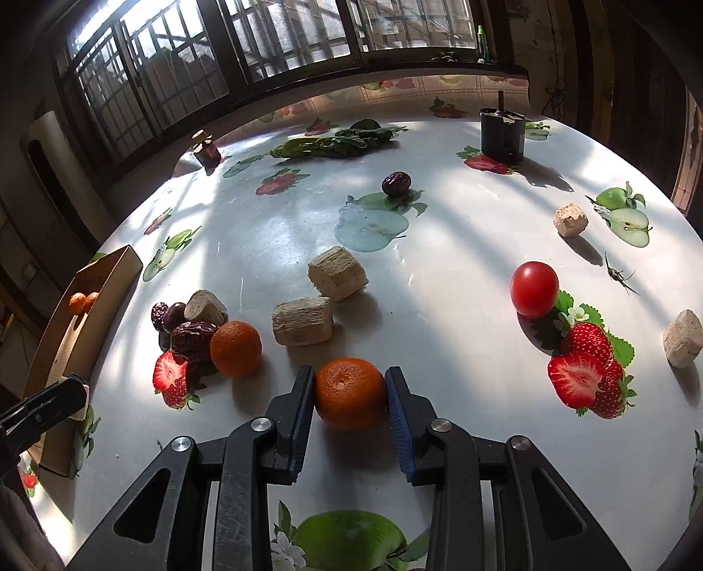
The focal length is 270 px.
Q: Work out whether the spot at (508, 267) or the spot at (286, 458) is the more distant one.
A: the spot at (508, 267)
Q: Which is closer: the spot at (430, 476), the spot at (220, 170)?
A: the spot at (430, 476)
Q: Depth estimate for the spot at (361, 124), please. Spell it out.
A: thirty-three centimetres
Q: Determine whether the spot at (302, 345) is positioned farther from the camera than the spot at (498, 408).
A: yes
